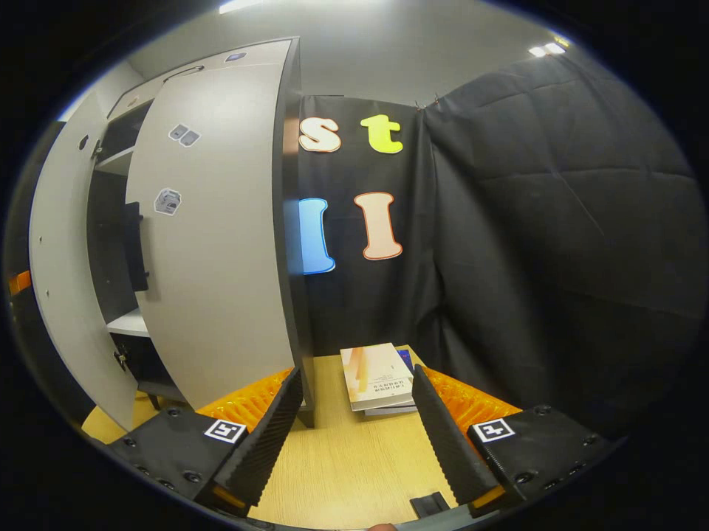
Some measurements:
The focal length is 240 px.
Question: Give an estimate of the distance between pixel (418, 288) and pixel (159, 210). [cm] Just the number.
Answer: 98.7

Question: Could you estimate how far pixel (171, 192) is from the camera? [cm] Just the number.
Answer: 28.6

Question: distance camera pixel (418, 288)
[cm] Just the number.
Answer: 101.9

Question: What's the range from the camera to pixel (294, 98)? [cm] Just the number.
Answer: 41.8

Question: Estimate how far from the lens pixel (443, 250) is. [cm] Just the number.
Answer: 97.9

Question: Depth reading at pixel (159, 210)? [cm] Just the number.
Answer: 28.4

